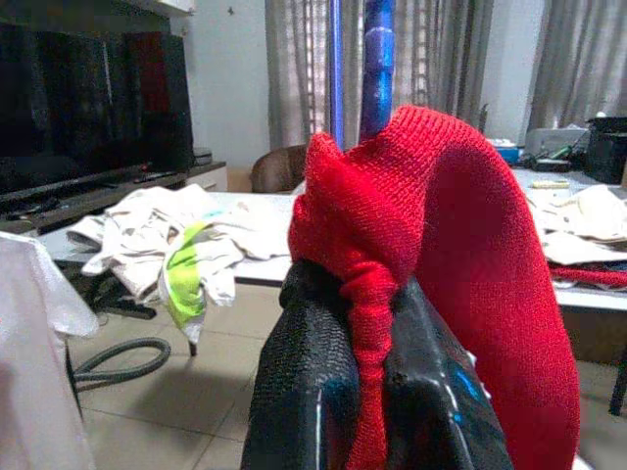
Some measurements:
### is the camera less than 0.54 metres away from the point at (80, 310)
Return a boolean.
False

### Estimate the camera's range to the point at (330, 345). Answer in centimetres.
That's 6 centimetres.

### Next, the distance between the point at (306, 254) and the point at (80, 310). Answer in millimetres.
It's about 960 millimetres.

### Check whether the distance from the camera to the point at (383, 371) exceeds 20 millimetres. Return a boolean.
True

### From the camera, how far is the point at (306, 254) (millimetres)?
Close to 75 millimetres.

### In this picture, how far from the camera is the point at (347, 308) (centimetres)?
About 7 centimetres from the camera.

